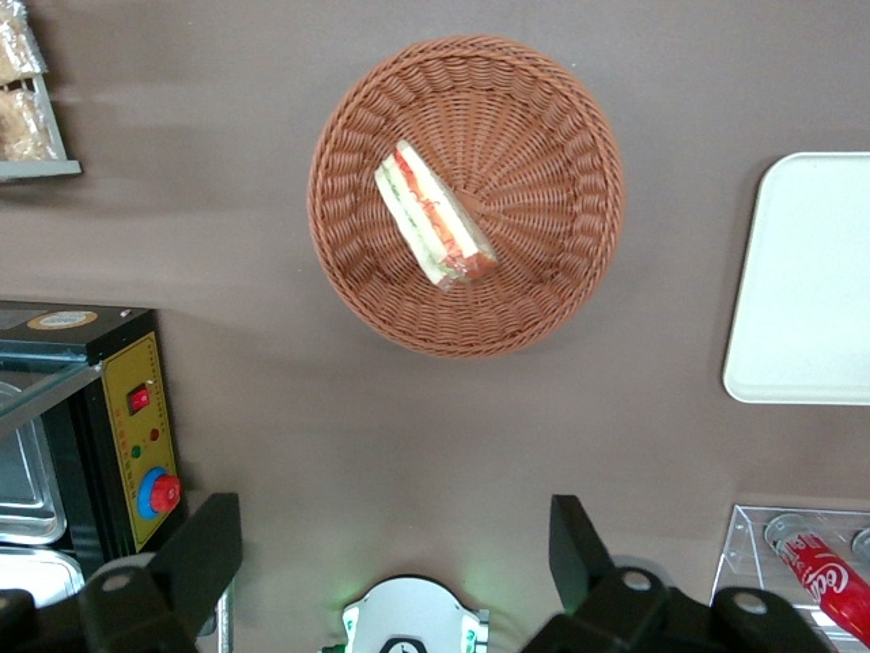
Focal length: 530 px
1. does the round reddish-brown wicker basket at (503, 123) fall within 1000 mm of gripper tips
Write 1 for yes and 0 for no.
1
